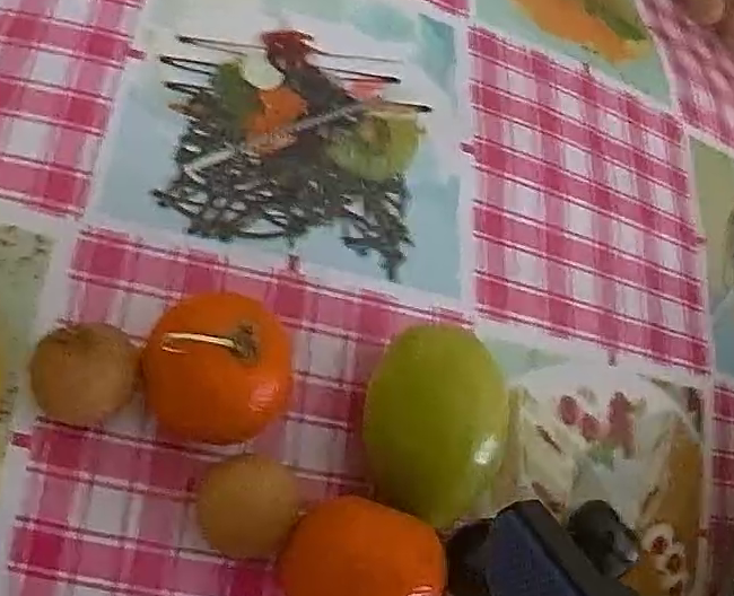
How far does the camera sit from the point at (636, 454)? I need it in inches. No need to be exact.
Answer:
Roughly 9 inches
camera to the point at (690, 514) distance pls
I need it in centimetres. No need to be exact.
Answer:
Roughly 24 centimetres
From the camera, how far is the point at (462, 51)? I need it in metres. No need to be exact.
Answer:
Roughly 0.26 metres
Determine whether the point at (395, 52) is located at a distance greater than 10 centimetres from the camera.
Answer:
Yes
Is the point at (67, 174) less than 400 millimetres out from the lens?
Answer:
Yes
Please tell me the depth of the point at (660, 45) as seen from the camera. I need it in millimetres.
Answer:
Roughly 325 millimetres
